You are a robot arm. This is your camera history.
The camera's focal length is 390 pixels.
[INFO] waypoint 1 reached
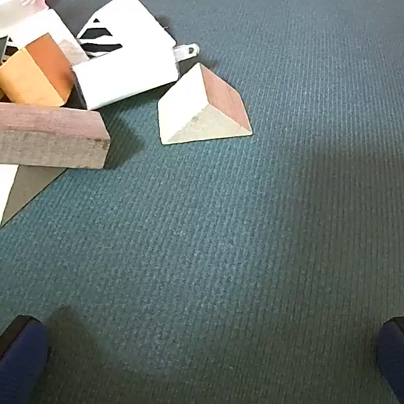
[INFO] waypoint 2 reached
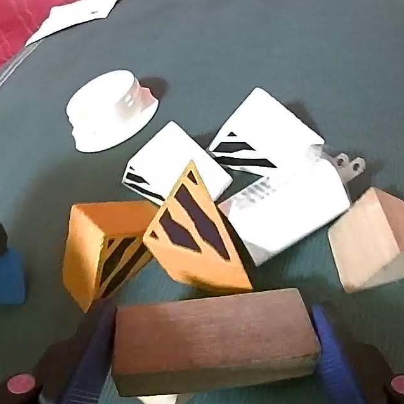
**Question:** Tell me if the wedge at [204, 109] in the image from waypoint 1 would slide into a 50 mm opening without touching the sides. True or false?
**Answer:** True.

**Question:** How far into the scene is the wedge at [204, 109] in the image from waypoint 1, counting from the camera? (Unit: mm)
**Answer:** Roughly 149 mm.

